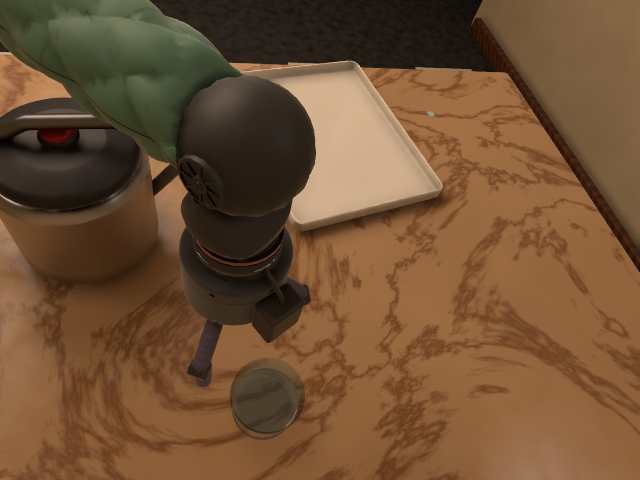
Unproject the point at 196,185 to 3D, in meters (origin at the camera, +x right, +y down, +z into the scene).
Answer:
(-0.063, -0.028, 0.237)

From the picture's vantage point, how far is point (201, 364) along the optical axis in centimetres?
36.6

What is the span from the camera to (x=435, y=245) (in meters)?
0.80

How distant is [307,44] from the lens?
2.40 m

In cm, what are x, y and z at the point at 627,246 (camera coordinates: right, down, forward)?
(127.0, 2.7, 190.7)

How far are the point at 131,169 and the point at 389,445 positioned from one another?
0.47 m

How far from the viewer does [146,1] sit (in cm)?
25.2

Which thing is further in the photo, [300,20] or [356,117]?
[300,20]

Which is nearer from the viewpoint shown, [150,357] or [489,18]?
[150,357]

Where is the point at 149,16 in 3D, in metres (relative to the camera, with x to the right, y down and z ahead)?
(-0.091, -0.119, 0.246)

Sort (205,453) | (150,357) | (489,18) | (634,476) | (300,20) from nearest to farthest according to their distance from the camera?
(205,453)
(150,357)
(634,476)
(300,20)
(489,18)

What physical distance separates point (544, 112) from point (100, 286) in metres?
2.32

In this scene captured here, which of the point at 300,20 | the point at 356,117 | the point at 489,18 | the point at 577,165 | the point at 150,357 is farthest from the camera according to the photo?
the point at 489,18

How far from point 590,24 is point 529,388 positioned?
202.2 centimetres

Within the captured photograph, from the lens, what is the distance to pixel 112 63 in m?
0.24

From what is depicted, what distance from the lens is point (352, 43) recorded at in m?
2.49

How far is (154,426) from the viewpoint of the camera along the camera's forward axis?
0.55m

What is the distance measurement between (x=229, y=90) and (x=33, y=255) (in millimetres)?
488

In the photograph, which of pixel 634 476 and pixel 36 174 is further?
pixel 634 476

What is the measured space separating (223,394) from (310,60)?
2.06 m

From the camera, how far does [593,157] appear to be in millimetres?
2091

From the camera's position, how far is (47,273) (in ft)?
2.03

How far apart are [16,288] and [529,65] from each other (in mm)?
2549
